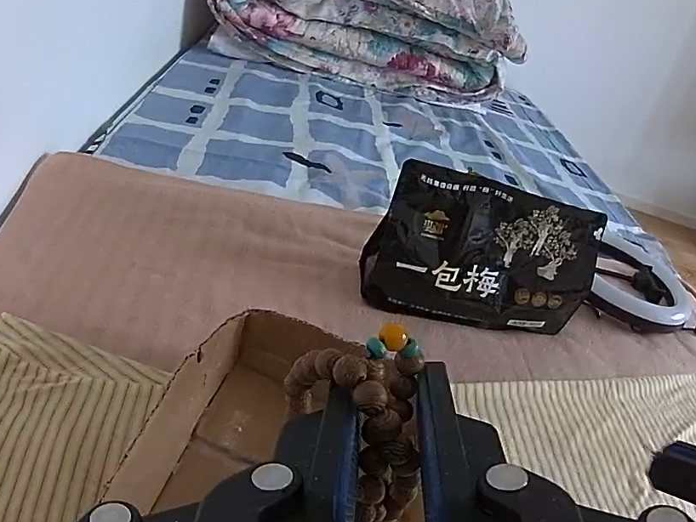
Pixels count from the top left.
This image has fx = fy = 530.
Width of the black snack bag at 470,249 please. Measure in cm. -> 15 cm
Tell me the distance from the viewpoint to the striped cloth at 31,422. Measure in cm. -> 28 cm
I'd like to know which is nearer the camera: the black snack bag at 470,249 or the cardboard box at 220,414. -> the cardboard box
